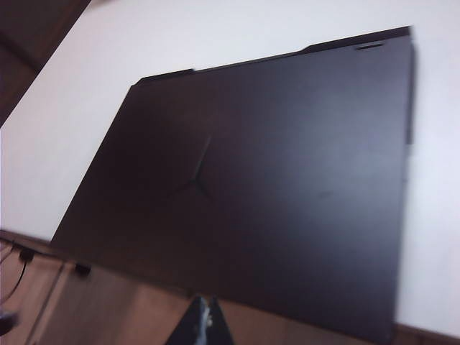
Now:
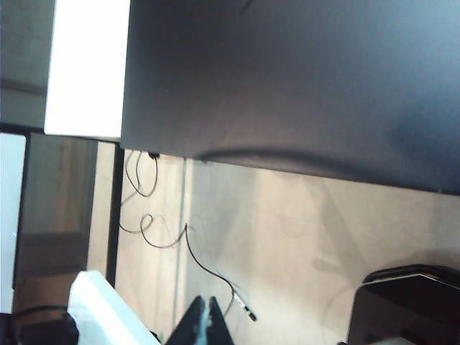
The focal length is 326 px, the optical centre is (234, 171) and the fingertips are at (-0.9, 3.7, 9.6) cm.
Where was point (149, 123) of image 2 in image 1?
[82, 236]
